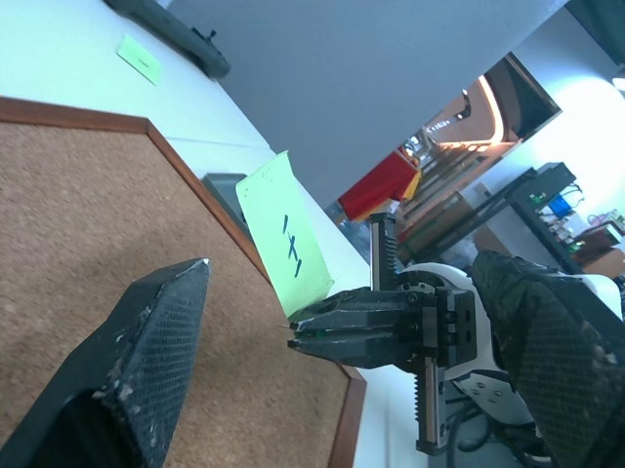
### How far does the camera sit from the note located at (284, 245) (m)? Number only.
0.163

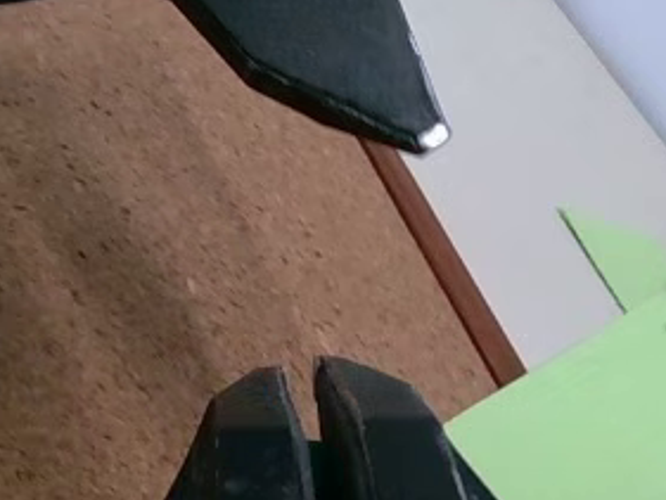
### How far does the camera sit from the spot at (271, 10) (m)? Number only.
0.140

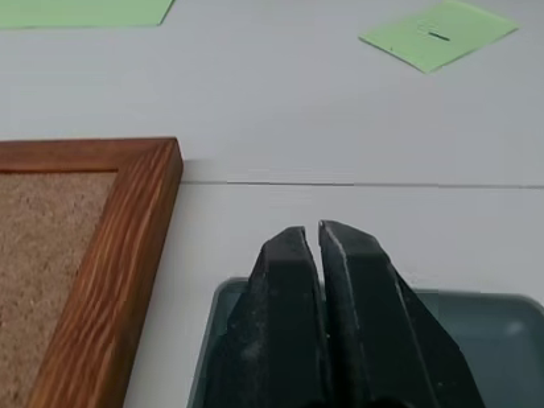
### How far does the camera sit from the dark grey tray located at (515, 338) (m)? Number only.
0.141

